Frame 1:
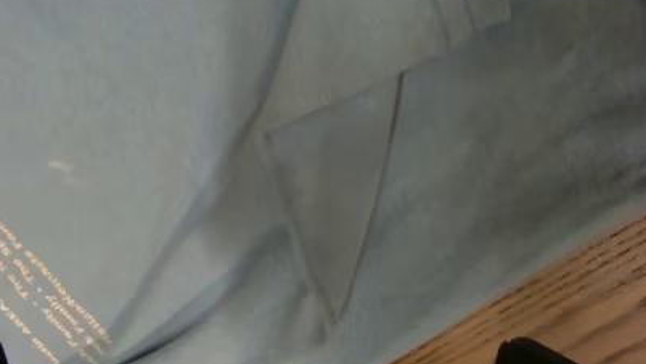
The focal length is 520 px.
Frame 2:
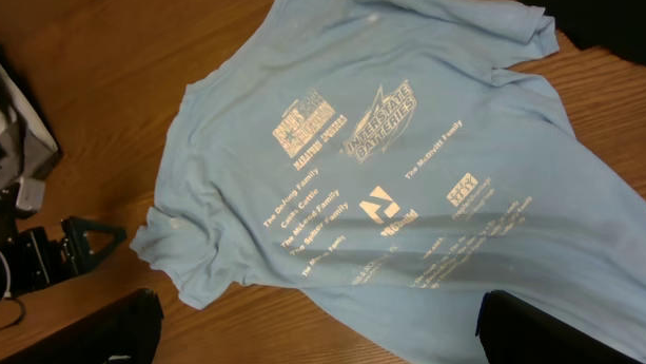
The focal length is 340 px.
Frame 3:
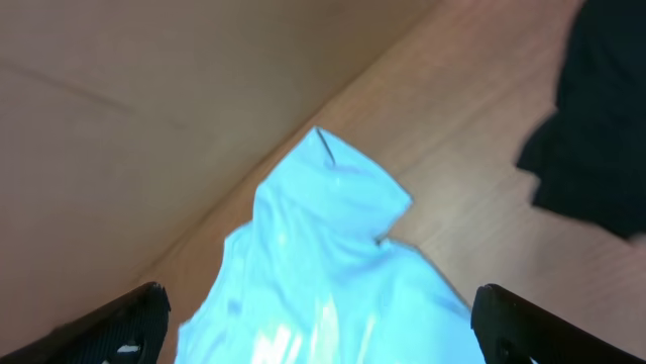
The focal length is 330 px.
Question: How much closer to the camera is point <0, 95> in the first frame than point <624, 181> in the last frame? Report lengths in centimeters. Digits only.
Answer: 17.2

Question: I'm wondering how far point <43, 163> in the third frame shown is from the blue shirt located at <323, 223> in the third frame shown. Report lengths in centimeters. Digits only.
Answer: 35.3

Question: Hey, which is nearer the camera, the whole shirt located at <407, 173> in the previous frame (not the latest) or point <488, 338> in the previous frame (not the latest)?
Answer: point <488, 338> in the previous frame (not the latest)

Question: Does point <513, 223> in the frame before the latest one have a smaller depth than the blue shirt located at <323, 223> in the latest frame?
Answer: Yes.

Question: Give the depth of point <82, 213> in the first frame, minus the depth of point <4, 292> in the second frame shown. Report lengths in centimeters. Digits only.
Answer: -16.6

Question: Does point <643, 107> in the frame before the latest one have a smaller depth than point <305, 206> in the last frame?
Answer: Yes.

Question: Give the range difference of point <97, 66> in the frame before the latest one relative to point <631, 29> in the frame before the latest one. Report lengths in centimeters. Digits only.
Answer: 21.4

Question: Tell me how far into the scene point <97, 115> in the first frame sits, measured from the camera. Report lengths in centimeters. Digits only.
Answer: 16.7

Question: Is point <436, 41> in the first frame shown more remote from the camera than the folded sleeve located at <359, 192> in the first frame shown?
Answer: No.

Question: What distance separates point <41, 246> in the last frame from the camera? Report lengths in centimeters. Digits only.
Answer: 44.1

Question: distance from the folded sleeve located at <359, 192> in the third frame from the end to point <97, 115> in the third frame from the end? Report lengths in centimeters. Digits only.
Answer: 9.0

